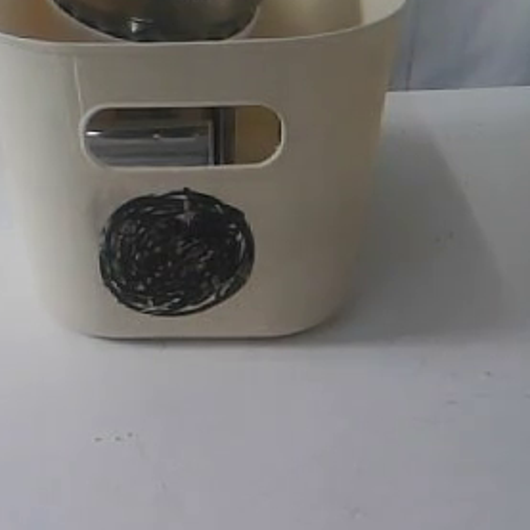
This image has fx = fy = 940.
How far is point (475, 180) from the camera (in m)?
0.569
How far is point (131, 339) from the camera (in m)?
0.449
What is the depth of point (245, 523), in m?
0.344
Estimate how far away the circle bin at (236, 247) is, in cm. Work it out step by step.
Physical size ≈ 15.7 cm
Edge pixels: (2, 147), (375, 147)
Size in the image = 375 - 2 = 373 px
Distance from the camera = focal length × physical size / size in the image = 940 × 15.7 / 373 = 39.6 cm
